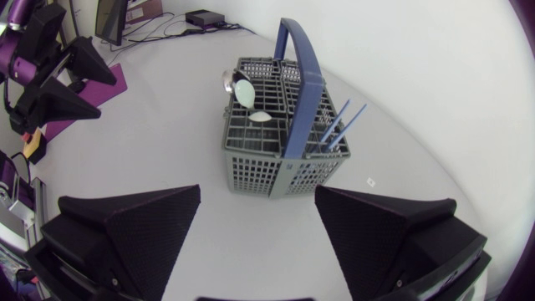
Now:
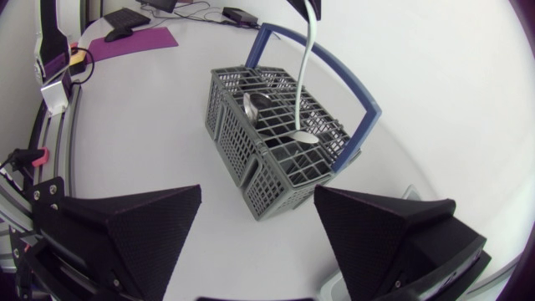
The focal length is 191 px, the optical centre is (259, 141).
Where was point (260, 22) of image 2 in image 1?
[228, 19]
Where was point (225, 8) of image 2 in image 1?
[186, 14]
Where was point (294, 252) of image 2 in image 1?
out of view
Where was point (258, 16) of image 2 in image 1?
[225, 12]
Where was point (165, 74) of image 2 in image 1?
[111, 143]
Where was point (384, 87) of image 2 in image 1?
[395, 72]
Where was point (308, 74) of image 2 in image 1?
hidden
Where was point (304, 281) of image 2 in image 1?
out of view
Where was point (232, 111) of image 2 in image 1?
hidden
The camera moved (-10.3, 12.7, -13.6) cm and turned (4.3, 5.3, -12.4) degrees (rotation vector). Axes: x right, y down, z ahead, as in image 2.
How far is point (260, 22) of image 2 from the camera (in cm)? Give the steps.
In image 1: (228, 19)
Lens distortion: too large to triangulate
Depth by eye ≈ 100.0 cm
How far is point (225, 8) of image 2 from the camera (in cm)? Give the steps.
In image 1: (186, 14)
Lens distortion: too large to triangulate
Depth by eye ≈ 96.2 cm
